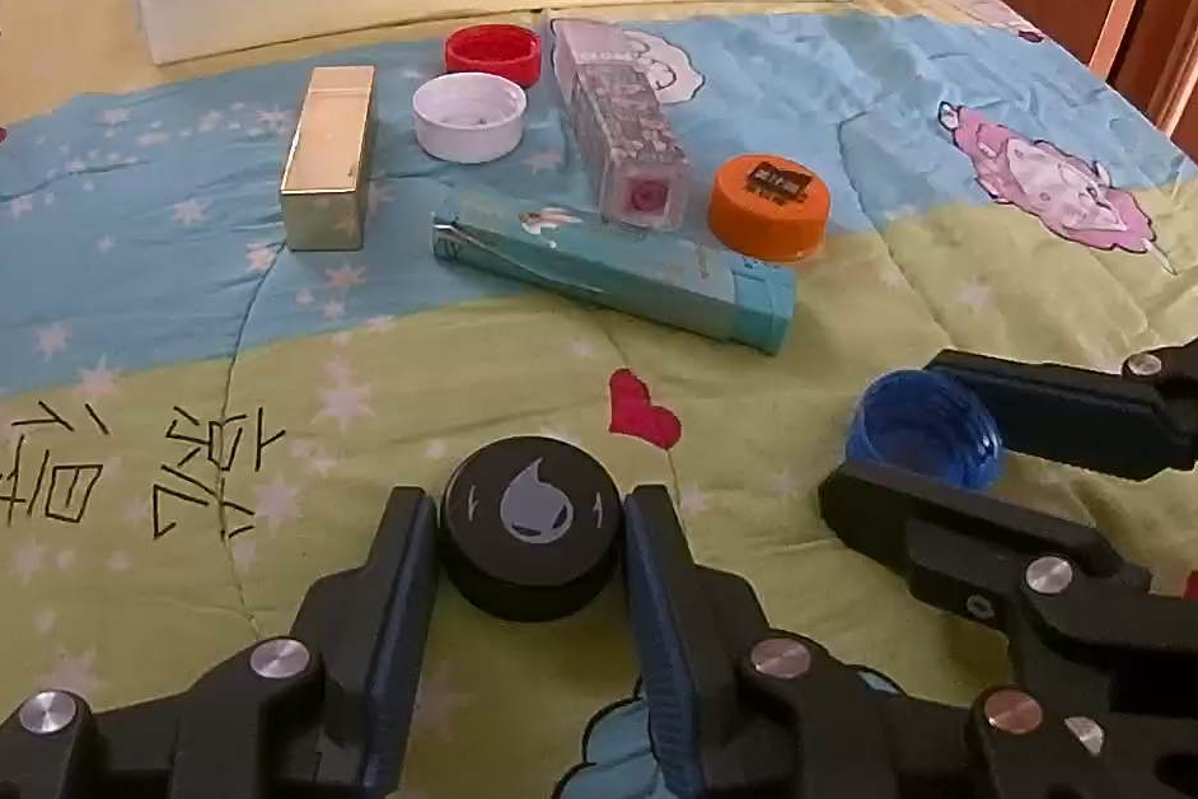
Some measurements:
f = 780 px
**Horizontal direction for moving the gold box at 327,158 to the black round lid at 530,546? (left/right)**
right

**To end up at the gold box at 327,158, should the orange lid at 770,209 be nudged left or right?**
left

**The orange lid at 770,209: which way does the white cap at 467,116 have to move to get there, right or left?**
right

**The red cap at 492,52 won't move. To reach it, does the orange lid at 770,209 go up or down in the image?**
up

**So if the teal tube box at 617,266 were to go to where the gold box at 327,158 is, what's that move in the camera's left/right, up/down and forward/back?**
left by 65 millimeters, up by 26 millimeters, forward by 14 millimeters

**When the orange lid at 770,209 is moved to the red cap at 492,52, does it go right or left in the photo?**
left

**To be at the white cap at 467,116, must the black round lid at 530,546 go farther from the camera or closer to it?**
farther

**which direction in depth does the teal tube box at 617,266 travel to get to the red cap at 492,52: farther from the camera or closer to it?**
farther

